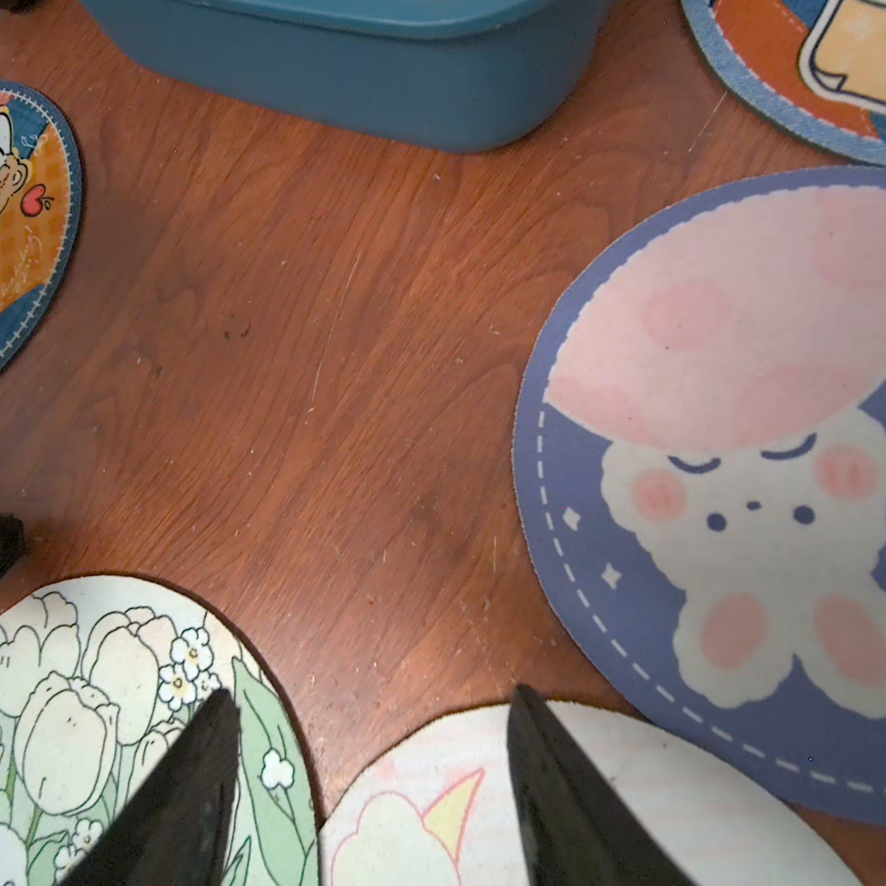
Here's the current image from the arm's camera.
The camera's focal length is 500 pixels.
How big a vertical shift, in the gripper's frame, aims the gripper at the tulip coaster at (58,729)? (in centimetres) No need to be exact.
You need 9 centimeters down.

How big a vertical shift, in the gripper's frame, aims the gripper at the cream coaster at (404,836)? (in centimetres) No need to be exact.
You need 8 centimeters down.

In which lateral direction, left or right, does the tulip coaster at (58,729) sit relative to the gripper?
Hmm, left.

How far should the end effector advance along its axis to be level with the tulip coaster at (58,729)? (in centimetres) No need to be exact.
The tulip coaster at (58,729): 6 centimeters.

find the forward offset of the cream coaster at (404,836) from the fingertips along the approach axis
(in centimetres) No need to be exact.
2 centimeters in the pointing direction.

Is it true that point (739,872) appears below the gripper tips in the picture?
Yes.

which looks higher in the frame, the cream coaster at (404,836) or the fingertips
The fingertips are higher in the frame.

